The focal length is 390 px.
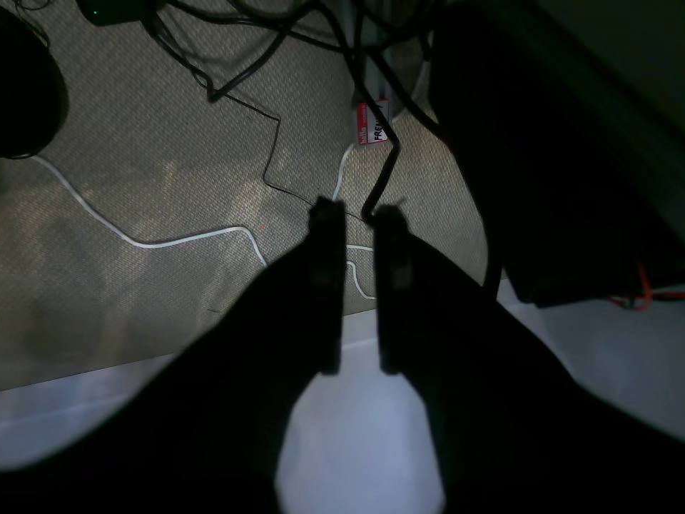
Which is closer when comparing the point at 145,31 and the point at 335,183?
the point at 145,31

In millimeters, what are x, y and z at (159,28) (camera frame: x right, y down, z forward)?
(-244, -305, 534)

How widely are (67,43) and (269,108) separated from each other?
0.888ft

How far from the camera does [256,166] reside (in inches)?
28.00

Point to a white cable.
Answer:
[140, 244]

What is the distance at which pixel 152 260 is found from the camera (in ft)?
2.721

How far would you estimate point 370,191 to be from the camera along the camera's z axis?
0.795m

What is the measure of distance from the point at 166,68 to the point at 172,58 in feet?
0.054

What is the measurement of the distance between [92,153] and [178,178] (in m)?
0.129

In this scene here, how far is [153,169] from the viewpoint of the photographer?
68.2 cm

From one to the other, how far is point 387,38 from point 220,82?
26.1 centimetres

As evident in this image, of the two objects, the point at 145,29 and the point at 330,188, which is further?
the point at 330,188

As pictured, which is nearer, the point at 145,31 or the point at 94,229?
the point at 145,31

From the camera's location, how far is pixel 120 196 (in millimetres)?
708

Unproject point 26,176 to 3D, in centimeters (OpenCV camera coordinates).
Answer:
(-50.5, -12.8, 64.6)

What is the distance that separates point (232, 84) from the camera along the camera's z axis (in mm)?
603

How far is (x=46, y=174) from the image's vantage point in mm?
650

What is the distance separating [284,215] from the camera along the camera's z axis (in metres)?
0.805
